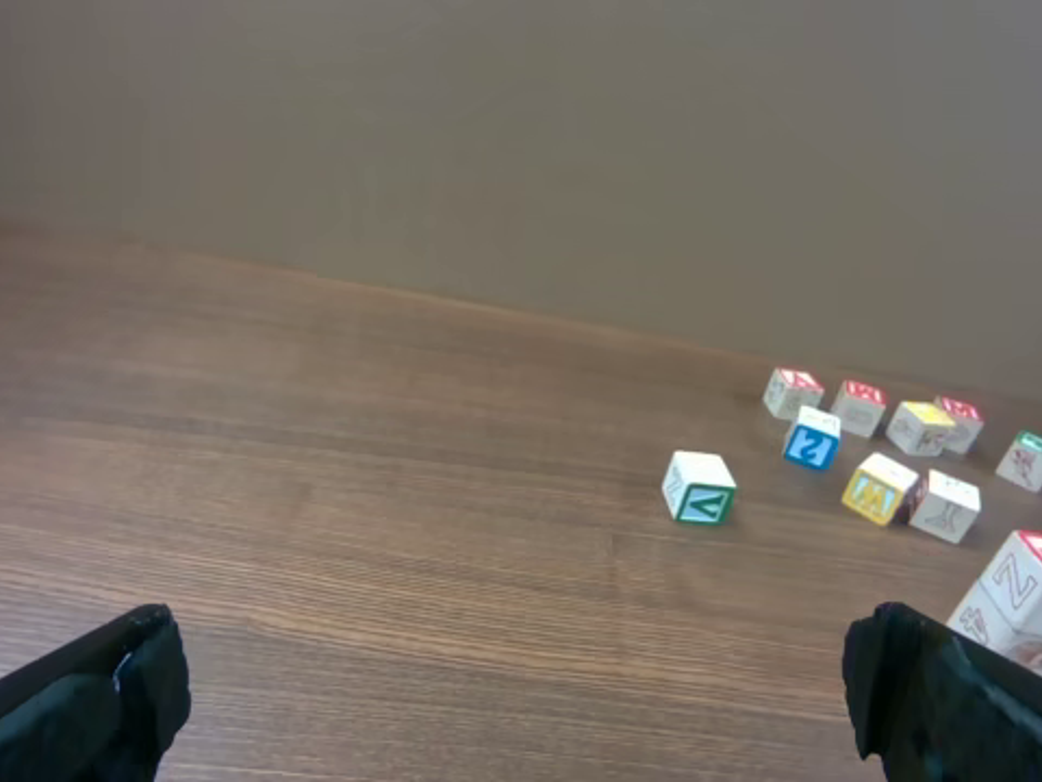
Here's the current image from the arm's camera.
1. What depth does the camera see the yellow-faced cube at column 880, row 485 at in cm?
43.4 cm
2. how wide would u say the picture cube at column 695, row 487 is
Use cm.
4.1 cm
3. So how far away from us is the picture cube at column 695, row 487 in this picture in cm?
39.3 cm
